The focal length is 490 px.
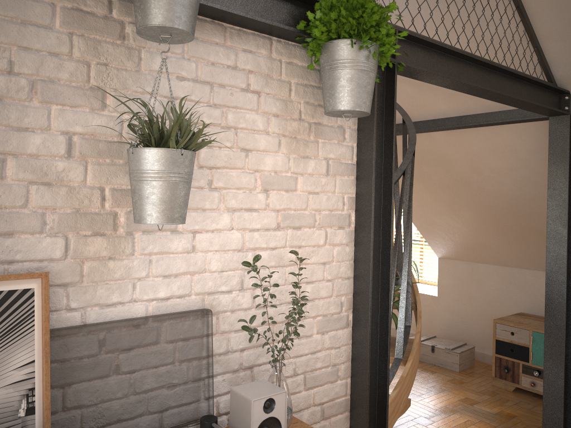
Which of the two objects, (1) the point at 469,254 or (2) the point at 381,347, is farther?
(1) the point at 469,254

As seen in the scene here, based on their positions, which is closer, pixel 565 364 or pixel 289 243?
pixel 289 243

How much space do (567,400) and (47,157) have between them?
3547 mm

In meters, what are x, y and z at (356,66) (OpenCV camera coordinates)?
(0.25, -0.45, 1.74)

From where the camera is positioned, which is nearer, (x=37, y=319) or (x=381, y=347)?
(x=37, y=319)

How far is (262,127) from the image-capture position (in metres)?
1.81

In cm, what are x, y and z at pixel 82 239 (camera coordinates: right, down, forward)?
(-58, 13, 141)

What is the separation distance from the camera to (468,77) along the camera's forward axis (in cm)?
259

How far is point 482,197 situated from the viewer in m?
4.59

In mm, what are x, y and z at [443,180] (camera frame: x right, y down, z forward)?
(1507, -116, 4708)

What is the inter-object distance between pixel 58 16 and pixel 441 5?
103 inches

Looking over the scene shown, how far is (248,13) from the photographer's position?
67.5 inches

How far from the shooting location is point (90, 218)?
1428 mm

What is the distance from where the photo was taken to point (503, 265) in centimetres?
531

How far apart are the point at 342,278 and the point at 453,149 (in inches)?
104

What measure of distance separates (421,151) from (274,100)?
3000 mm

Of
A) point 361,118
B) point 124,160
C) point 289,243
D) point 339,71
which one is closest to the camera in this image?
point 124,160

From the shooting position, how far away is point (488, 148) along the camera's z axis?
13.3 ft

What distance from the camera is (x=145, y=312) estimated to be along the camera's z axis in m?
1.54

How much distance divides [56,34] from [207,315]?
972mm

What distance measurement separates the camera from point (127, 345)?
58.4 inches

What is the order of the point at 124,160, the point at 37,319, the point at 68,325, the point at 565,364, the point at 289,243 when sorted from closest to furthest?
the point at 37,319
the point at 68,325
the point at 124,160
the point at 289,243
the point at 565,364

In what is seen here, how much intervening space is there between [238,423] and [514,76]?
2.42 metres
